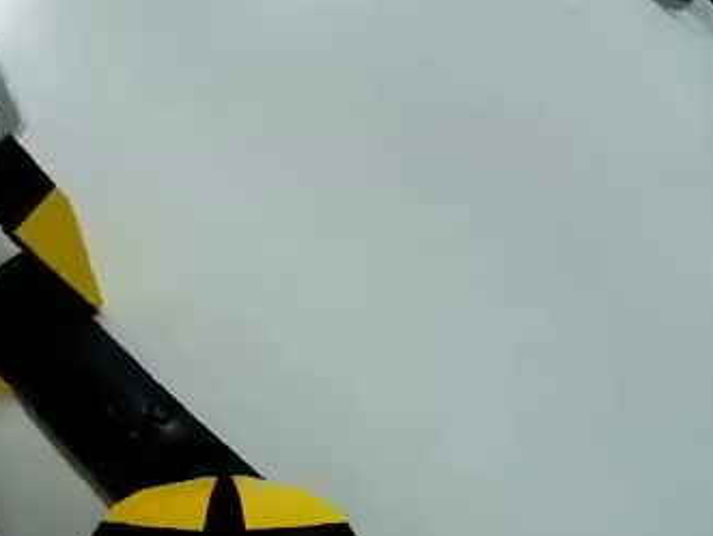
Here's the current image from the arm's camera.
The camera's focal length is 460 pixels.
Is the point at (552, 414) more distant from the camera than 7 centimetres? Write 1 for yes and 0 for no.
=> 1
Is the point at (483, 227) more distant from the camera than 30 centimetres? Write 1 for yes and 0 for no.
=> 0
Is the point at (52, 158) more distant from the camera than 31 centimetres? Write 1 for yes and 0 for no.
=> 0
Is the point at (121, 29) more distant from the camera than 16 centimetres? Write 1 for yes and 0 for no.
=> 1
